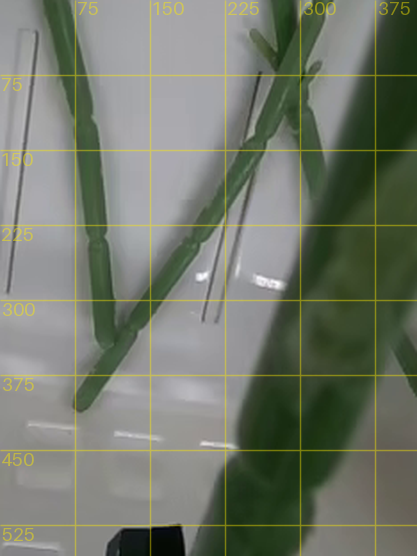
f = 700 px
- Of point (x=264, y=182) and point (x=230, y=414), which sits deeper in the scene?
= point (x=230, y=414)
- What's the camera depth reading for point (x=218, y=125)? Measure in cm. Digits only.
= 17.2
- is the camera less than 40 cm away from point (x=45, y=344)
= yes
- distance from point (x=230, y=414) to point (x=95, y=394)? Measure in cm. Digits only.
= 4.1
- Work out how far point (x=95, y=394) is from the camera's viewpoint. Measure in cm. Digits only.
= 20.5
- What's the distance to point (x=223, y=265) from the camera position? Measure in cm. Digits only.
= 19.2
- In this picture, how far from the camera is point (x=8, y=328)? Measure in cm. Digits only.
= 19.7
